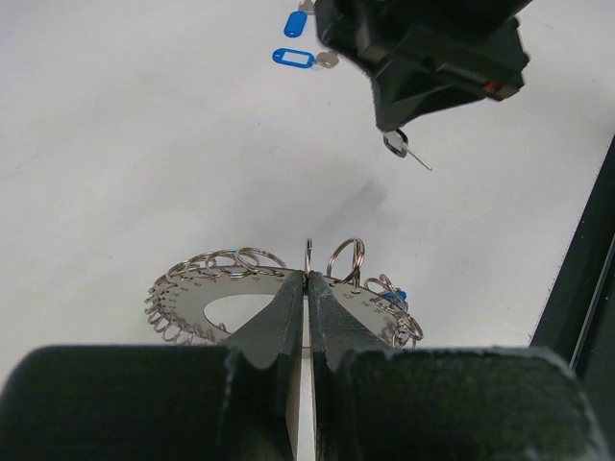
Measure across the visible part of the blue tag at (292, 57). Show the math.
Real size ≈ 4.7 cm
Edge pixels: (273, 54), (314, 61)
Apparent size = √((314 − 273)² + (61 − 54)²) = 42 px
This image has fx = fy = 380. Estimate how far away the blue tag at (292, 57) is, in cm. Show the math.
Distance from the camera = focal length × real size ÷ apparent size = 380 × 4.7 ÷ 42 = 42.5 cm
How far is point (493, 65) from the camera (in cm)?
15.4
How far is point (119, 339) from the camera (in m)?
0.269
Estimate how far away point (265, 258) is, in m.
0.304
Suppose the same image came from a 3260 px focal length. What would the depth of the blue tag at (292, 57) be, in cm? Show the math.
Distance from the camera = focal length × real size ÷ apparent size = 3260 × 4.7 ÷ 42 = 364.8 cm
